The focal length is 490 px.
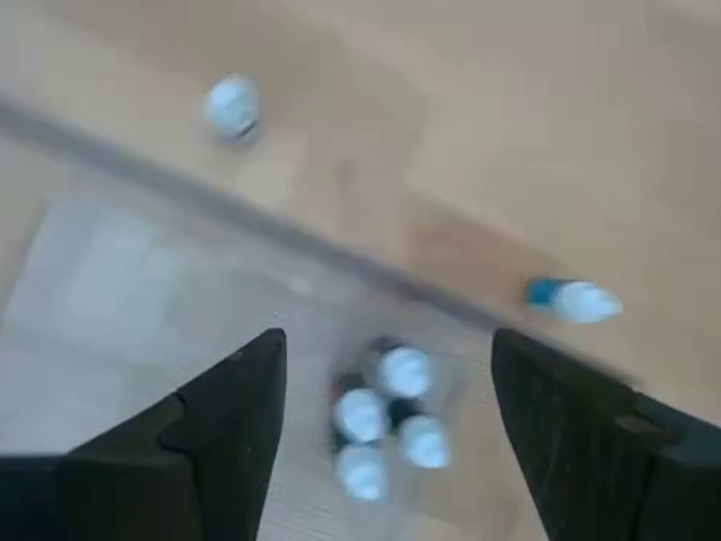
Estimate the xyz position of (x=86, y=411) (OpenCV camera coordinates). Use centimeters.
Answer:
(-11.8, 6.1, 20.7)

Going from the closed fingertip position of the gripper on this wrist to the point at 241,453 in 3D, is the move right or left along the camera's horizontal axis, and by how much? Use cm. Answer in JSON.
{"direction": "left", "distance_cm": 2.7}

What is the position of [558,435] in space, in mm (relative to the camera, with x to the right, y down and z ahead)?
(32, 27, 79)

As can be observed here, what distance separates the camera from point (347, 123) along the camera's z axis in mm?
222

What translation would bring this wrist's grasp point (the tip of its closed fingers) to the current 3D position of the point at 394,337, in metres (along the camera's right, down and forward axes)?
(0.006, 0.013, 0.119)

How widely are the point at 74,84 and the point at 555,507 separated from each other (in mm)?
229

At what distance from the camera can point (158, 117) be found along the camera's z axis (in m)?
0.209

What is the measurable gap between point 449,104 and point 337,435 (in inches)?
6.41

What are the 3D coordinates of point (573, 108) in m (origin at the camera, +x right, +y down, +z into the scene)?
(0.105, -0.080, 0.239)

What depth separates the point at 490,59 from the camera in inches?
9.10

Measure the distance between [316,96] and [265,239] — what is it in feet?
0.225

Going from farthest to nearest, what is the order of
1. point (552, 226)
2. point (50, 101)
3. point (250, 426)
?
1. point (552, 226)
2. point (50, 101)
3. point (250, 426)

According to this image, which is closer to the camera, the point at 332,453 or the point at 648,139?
the point at 332,453

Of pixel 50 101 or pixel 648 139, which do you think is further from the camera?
pixel 648 139

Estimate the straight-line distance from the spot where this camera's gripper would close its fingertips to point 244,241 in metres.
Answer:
0.127

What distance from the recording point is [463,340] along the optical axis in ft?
0.767

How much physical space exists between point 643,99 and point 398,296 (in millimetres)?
160

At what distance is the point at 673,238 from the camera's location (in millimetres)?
250

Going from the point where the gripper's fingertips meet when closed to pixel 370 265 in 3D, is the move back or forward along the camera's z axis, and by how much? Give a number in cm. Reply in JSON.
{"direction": "forward", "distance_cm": 11.6}

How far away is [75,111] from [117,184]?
0.113ft

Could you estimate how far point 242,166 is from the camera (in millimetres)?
215

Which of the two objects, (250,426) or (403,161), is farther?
(403,161)

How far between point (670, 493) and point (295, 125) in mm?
198

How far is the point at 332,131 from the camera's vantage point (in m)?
0.221

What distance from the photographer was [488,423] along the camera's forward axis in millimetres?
237

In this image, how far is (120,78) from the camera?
20.6cm

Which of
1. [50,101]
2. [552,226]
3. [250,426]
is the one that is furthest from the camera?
[552,226]
